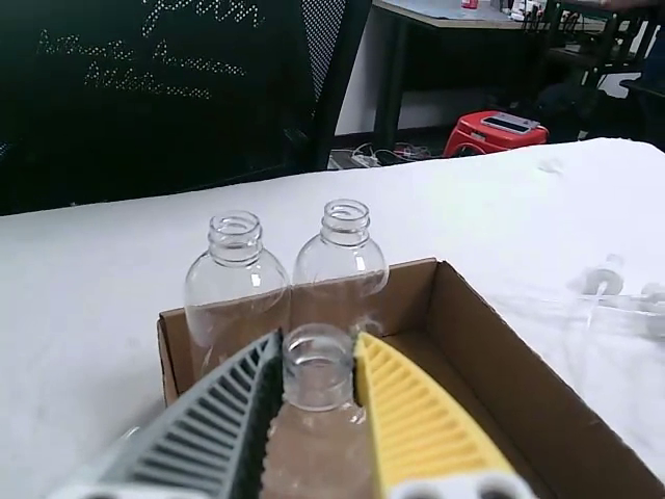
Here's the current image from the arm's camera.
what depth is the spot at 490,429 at 23.9 centimeters.
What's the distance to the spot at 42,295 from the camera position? 28.3 centimeters.
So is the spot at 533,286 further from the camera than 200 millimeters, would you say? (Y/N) Y.
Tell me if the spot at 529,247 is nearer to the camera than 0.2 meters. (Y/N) N.
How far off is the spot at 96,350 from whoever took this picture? 26.0 centimeters.
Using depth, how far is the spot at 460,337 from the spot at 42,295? 24.5 centimeters.
